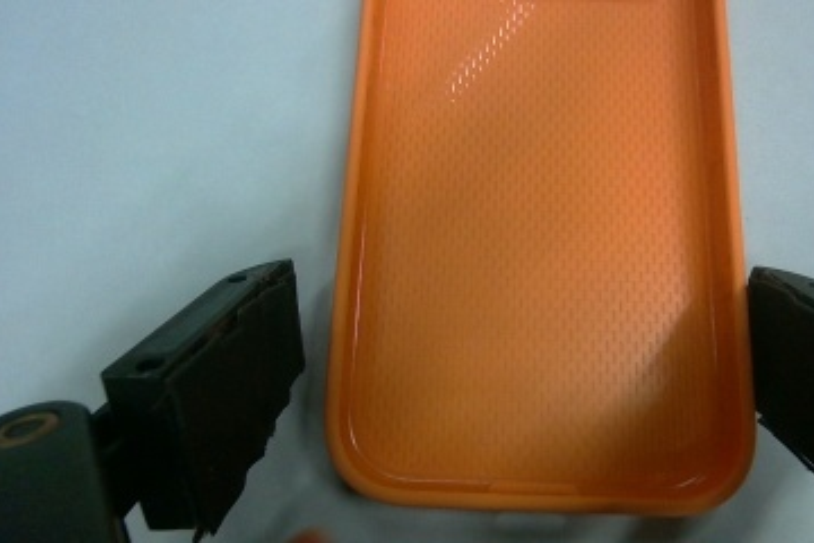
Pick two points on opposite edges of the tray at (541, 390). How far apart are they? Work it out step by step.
Real size ≈ 7.1 cm
Edges: (340, 257), (740, 257)
Apparent size = 740 - 340 = 400 px
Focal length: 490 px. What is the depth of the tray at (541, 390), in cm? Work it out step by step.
Distance from the camera = focal length * real size / apparent size = 490 * 7.1 / 400 = 8.7 cm
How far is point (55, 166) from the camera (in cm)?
10.7
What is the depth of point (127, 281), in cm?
10.1
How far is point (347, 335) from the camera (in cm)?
8.6
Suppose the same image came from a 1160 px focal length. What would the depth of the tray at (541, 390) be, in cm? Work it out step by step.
Distance from the camera = focal length * real size / apparent size = 1160 * 7.1 / 400 = 20.6 cm
